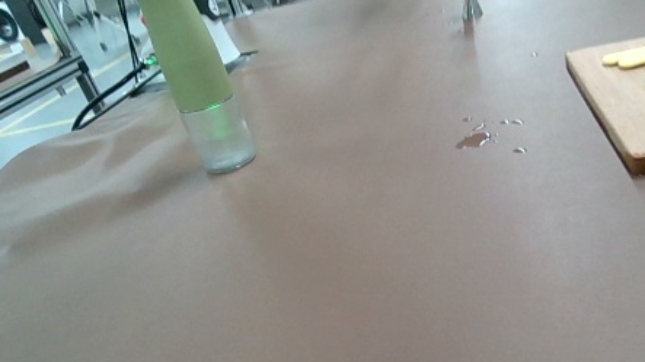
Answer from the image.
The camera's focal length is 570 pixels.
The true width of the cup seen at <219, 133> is 67mm.
